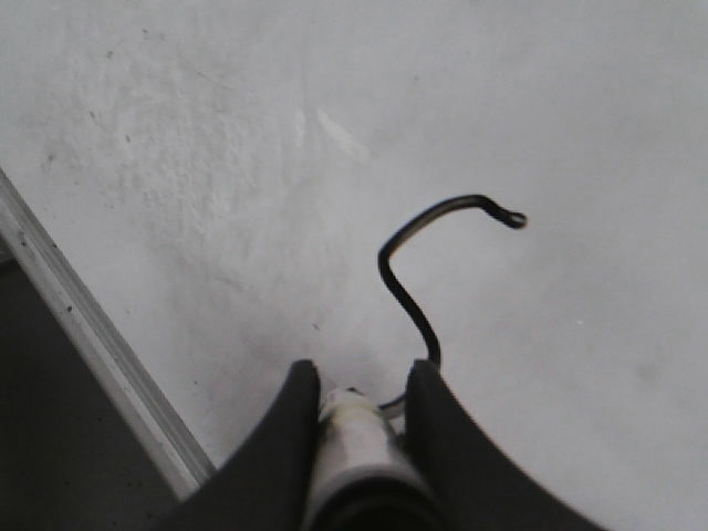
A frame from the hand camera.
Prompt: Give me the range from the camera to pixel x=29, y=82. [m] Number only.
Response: 0.255

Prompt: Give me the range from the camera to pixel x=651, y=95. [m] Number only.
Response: 0.142

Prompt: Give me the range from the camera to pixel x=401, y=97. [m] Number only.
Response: 0.173

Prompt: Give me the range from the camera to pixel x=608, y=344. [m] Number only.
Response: 0.144

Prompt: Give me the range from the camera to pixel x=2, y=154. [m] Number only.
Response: 0.261

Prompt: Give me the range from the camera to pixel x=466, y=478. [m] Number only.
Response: 0.069

